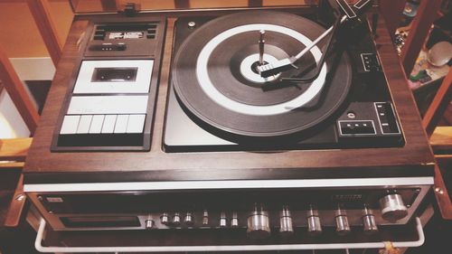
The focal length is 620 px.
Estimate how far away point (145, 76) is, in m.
1.00
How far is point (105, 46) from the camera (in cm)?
103.8
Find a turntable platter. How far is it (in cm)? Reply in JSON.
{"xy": [242, 89], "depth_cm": 95.0}
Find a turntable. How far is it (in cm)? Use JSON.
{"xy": [279, 96], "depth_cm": 94.0}
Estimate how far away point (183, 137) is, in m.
0.92
